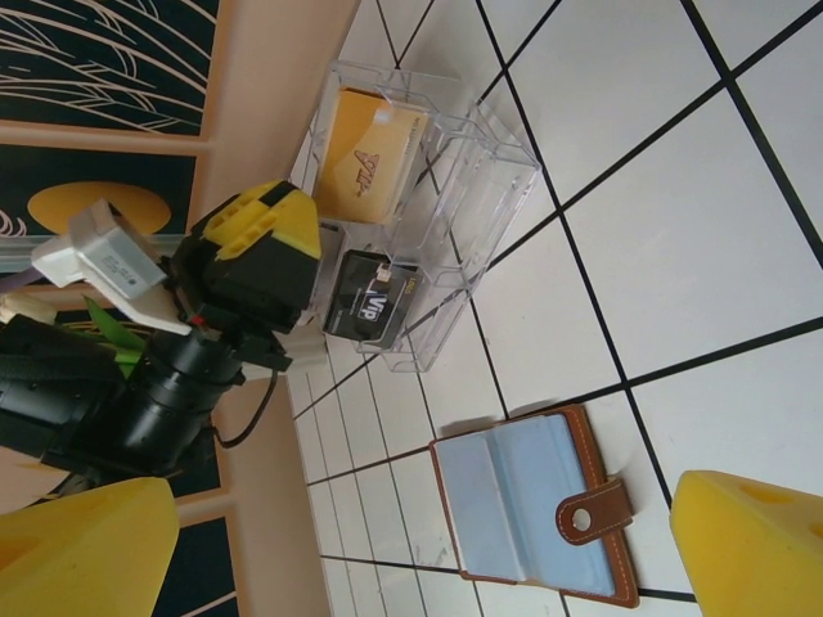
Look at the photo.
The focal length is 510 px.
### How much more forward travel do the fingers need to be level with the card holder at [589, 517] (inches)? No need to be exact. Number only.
4

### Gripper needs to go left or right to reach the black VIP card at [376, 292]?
left

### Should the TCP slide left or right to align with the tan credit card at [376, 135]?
left

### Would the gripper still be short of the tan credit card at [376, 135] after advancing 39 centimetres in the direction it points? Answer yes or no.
No

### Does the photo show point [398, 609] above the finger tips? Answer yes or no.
No

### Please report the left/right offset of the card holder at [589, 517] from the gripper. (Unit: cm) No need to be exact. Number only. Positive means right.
8

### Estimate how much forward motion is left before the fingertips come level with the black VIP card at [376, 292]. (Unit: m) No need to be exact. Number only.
0.28

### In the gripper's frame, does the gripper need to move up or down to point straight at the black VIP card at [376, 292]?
down

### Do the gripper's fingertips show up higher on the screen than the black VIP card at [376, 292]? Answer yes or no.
No

